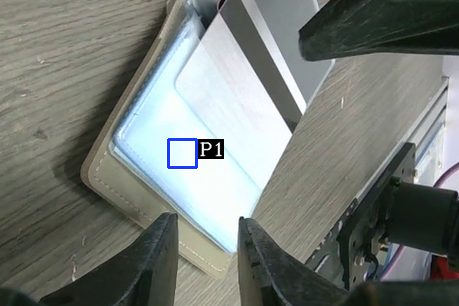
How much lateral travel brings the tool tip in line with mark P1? 9 millimeters to the left
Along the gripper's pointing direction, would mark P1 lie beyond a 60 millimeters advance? no
